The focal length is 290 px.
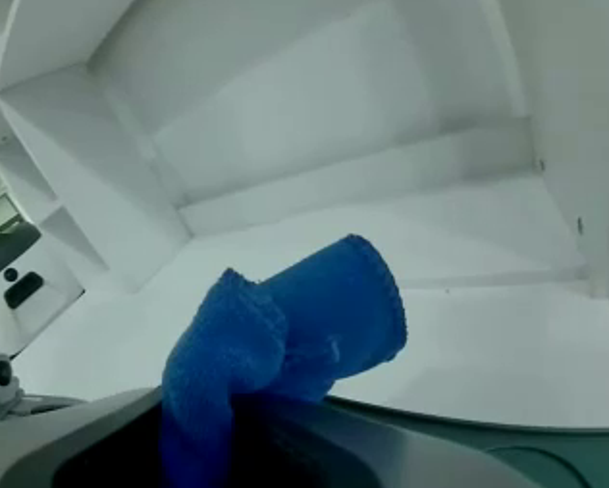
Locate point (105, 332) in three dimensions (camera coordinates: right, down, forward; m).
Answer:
(-0.362, 0.172, 0.444)

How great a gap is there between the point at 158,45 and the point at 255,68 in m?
0.209

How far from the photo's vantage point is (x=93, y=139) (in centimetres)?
48.0

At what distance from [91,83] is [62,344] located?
1.945 ft

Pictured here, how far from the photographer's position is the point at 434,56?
0.358m

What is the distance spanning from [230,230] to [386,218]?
0.341 metres

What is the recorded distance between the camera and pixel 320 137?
1.567 ft

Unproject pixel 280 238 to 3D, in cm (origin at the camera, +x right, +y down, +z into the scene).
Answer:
(-4.0, -1.0, 50.0)

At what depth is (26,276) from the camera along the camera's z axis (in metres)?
0.726

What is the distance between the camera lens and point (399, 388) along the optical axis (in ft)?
0.755

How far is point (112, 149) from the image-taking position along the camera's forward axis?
520 mm

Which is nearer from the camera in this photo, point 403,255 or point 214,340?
point 214,340

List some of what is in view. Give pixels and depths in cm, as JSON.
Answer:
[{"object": "cloth", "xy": [257, 357], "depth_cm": 8.4}]

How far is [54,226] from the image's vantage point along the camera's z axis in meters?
0.574

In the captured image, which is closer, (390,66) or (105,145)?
(390,66)

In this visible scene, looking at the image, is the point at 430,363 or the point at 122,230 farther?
the point at 122,230

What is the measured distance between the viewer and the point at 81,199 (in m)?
0.453

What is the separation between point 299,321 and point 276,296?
12 mm
